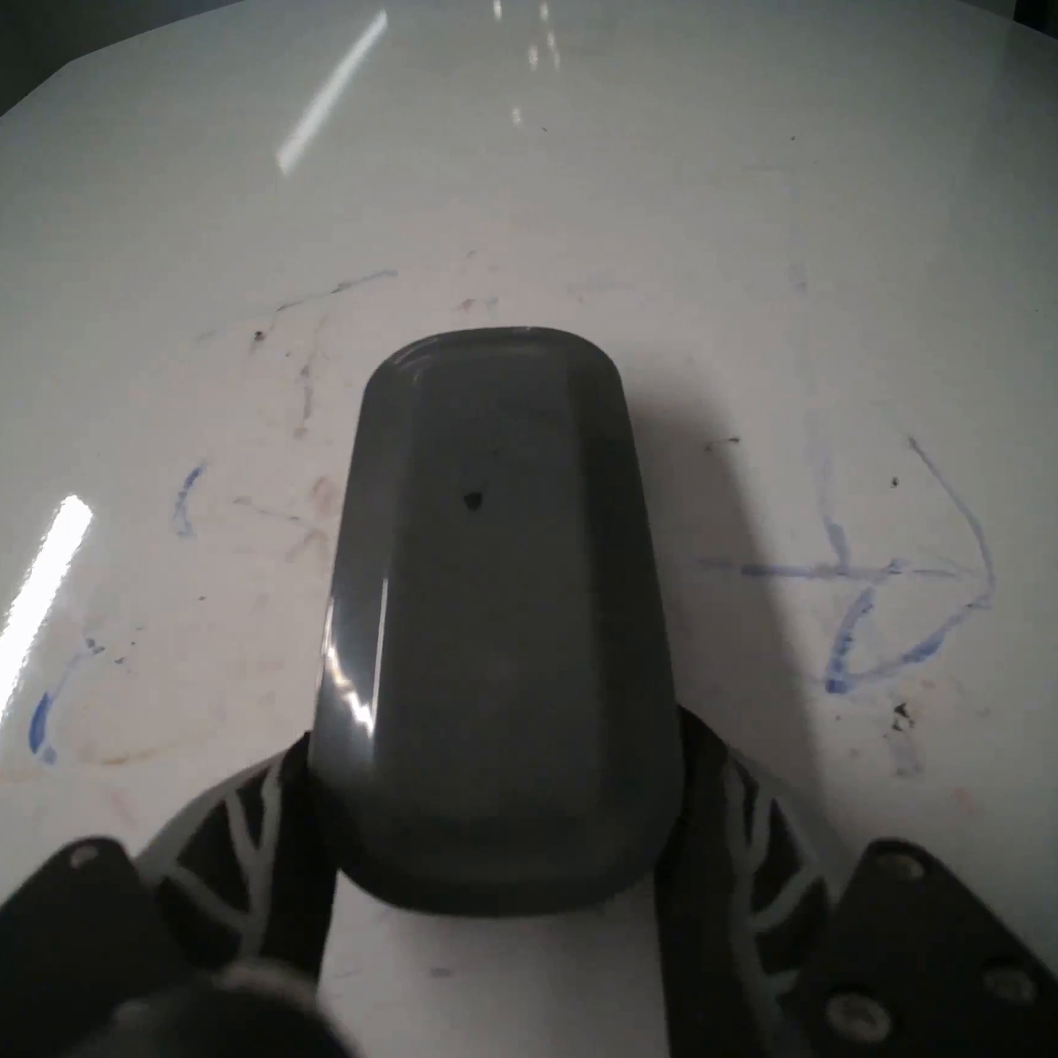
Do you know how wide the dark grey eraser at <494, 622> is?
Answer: I'd estimate 6.0 centimetres.
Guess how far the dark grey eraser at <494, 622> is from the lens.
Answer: Its depth is about 9.5 centimetres.
